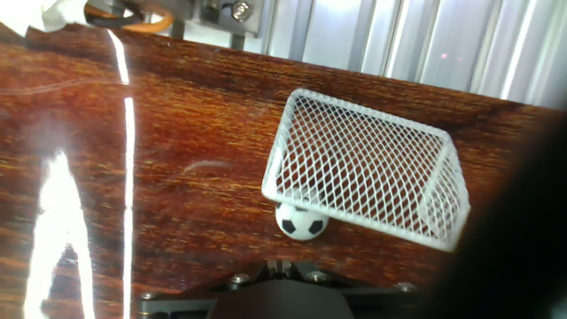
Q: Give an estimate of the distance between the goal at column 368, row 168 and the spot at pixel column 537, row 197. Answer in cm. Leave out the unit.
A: 12.1
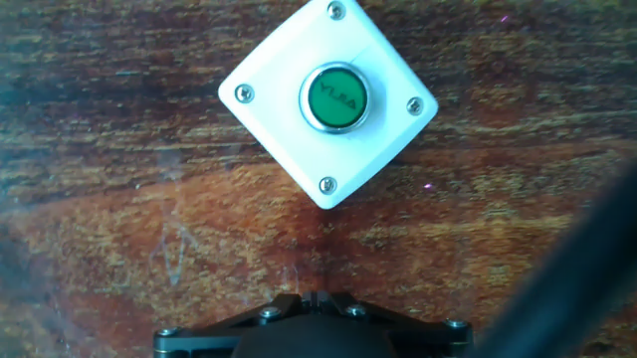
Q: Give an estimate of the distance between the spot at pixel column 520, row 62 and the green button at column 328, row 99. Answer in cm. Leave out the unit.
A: 16.0
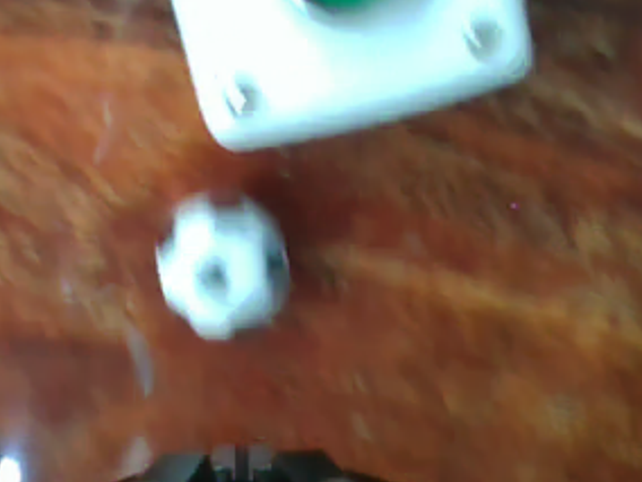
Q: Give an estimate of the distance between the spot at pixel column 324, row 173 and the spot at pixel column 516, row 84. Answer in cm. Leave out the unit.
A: 5.7
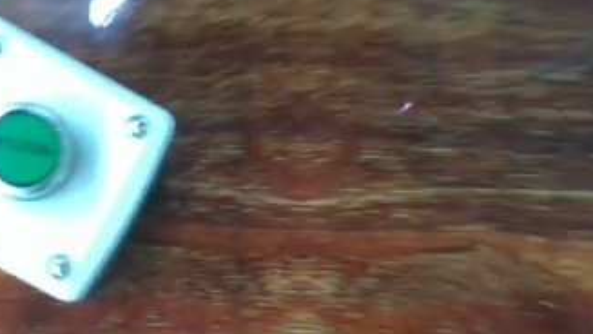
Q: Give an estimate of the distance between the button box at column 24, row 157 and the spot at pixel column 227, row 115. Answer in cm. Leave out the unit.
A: 11.7
